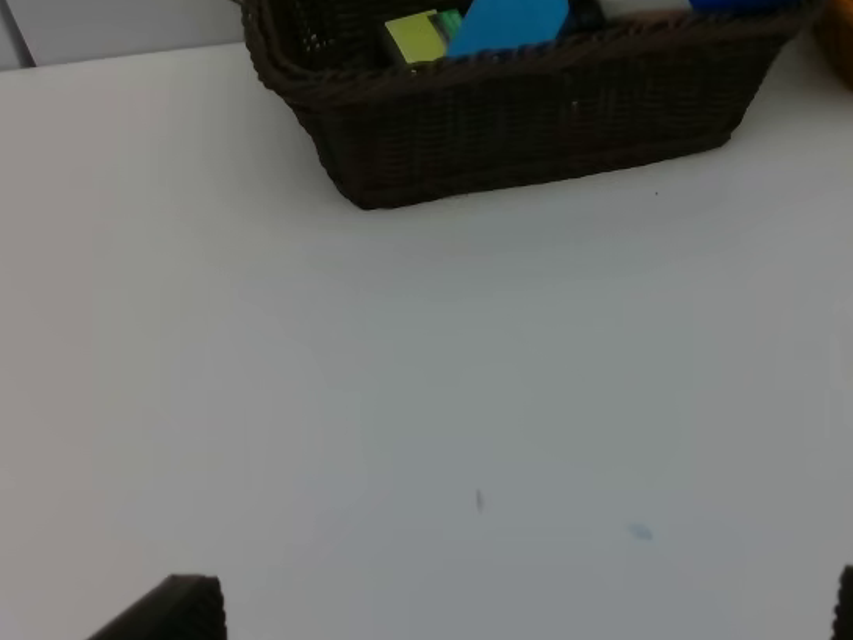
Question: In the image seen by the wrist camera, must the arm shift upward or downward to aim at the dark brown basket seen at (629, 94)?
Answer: up

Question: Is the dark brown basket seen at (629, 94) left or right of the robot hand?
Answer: right

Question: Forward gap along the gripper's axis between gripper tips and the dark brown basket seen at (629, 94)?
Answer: 407 mm

